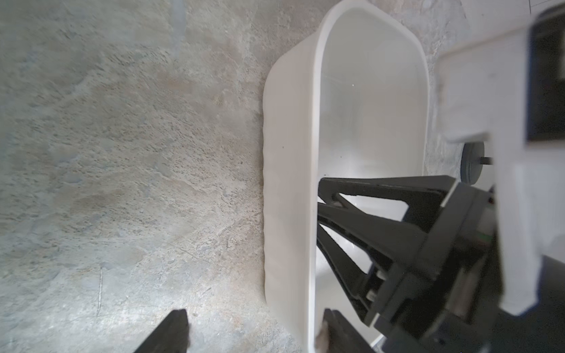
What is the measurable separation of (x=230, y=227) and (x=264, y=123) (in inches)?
3.13

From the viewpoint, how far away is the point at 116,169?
0.12m

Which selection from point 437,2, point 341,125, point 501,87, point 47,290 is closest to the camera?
point 501,87

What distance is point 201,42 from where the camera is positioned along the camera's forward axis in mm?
144

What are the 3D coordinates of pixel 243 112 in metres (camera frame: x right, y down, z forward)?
(-0.030, -0.044, 0.168)

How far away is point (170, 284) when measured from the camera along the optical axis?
5.54 inches

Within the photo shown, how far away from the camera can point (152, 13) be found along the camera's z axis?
0.12m

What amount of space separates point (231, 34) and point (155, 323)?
18.8 centimetres

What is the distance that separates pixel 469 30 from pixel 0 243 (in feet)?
2.28

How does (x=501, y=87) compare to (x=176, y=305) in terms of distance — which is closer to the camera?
(x=501, y=87)

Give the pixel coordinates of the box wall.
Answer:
(285, 186)

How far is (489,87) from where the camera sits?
81mm

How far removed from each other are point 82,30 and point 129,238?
0.340 feet

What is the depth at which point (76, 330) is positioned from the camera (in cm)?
10.9

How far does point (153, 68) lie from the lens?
0.13 meters

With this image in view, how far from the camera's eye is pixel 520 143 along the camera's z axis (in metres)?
0.08

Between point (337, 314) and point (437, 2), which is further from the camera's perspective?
point (437, 2)

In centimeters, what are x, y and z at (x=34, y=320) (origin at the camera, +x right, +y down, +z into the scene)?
(-12.4, 6.7, 9.7)
